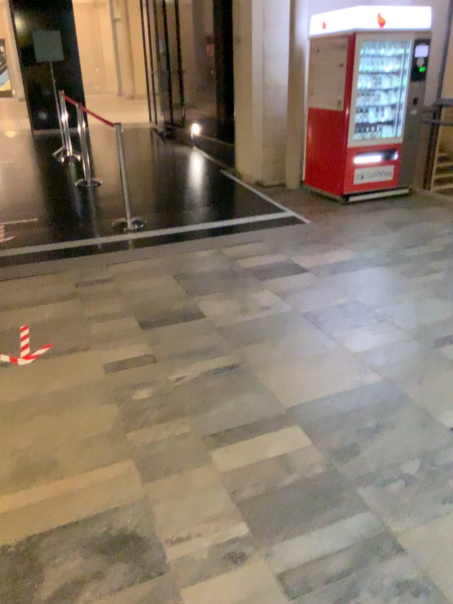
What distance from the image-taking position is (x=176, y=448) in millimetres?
2209

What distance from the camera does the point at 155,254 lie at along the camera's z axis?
4551 millimetres

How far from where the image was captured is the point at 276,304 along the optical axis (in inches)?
139

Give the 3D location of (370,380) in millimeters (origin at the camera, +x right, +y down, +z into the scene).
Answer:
(773, 451, 2660)

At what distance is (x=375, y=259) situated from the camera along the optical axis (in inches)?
171

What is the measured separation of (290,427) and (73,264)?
279cm

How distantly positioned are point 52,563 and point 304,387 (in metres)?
1.43

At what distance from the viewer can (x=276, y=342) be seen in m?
3.05

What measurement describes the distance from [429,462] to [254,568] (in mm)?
873

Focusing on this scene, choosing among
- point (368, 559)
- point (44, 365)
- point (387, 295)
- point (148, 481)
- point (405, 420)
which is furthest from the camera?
point (387, 295)

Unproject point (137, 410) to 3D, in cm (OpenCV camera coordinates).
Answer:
(-44, 57, 246)

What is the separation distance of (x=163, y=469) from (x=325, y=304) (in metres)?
1.84

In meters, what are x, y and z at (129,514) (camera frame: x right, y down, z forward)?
(-0.36, 0.82, 1.88)

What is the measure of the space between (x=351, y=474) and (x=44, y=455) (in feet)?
4.33

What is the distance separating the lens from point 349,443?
2205 mm

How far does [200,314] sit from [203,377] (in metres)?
0.78

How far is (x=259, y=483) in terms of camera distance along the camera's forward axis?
6.57 feet

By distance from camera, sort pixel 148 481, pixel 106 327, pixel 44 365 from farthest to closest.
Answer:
pixel 106 327, pixel 44 365, pixel 148 481

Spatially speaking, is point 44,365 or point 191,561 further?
point 44,365

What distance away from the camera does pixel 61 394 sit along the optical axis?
261 cm

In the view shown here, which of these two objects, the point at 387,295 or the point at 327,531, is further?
the point at 387,295

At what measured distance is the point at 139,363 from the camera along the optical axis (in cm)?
287

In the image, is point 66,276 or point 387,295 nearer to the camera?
point 387,295
